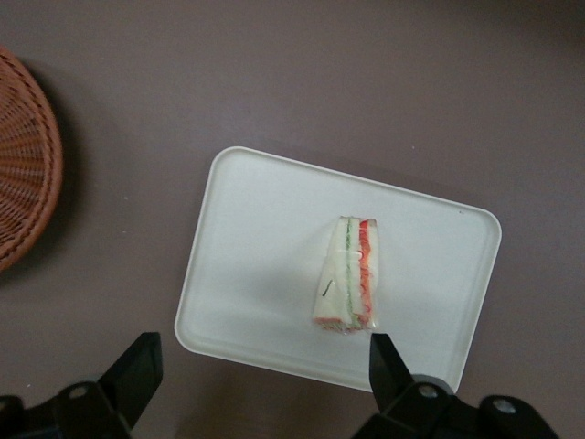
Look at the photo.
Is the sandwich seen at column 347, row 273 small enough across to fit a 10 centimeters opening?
Yes

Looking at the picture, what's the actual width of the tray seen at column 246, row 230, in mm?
266 millimeters

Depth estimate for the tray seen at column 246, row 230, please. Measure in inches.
17.6 inches

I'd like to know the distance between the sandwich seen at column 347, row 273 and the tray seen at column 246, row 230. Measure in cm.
13.8 centimeters

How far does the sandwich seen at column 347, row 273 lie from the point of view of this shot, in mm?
403 millimeters

